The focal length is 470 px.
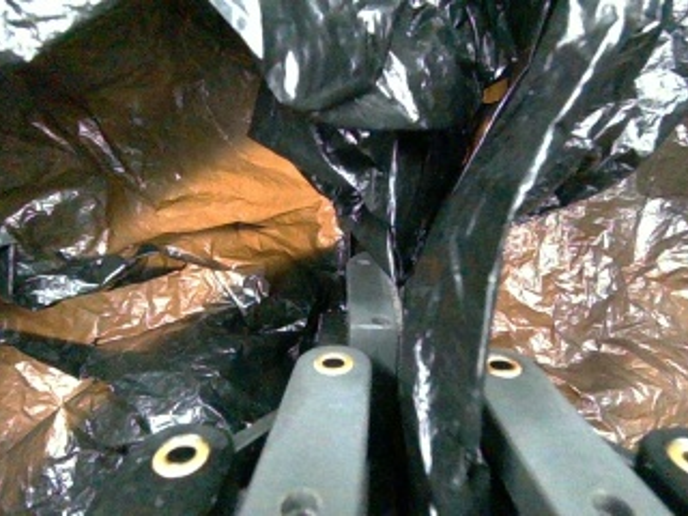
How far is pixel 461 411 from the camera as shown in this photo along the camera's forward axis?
64mm

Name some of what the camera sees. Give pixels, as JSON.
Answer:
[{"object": "film", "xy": [454, 267]}]

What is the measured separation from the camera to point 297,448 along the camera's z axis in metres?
0.058

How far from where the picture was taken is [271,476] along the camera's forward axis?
0.054 metres

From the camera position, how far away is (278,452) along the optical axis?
0.188 feet

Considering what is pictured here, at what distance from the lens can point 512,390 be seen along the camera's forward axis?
2.81 inches

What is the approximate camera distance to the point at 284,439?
6.0 cm

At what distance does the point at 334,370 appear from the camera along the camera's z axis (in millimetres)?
75
